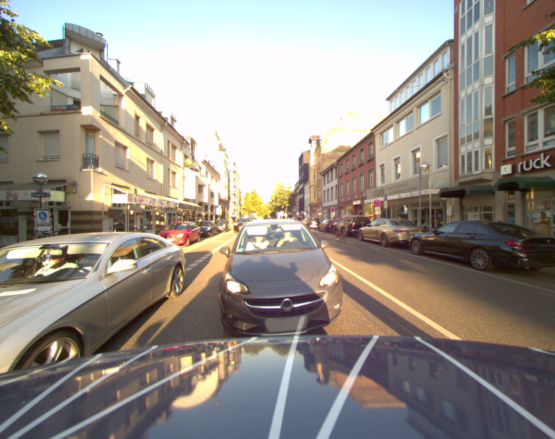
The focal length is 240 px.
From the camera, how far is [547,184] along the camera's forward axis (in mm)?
7785

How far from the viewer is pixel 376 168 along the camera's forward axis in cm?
2182

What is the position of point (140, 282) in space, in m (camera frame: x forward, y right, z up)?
(3.49, -1.91, -0.88)

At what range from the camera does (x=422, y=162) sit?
50.0ft

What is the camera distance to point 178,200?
86.9ft

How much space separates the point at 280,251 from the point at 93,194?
13.5m

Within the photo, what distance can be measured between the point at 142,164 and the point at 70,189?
580 centimetres

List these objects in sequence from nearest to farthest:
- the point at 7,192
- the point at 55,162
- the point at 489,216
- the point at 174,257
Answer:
the point at 174,257 < the point at 489,216 < the point at 7,192 < the point at 55,162

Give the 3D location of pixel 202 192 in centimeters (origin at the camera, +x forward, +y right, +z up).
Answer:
(3688, -1118, 416)

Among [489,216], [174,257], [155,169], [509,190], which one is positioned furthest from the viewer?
[155,169]

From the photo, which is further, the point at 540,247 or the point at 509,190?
the point at 509,190

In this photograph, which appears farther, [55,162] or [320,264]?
[55,162]

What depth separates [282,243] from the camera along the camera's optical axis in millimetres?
4852

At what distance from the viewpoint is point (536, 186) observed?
7.74 m

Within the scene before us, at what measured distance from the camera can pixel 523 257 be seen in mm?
5278

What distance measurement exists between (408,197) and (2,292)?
16.9m

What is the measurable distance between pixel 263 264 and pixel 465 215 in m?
13.4

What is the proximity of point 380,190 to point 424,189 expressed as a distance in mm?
5443

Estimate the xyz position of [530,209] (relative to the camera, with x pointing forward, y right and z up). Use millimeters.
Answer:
(8842, 10393, 404)

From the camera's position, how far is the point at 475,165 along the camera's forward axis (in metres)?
12.0

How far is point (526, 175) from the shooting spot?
28.8 ft

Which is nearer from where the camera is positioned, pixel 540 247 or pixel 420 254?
pixel 540 247

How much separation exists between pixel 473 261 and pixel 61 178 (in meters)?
19.3
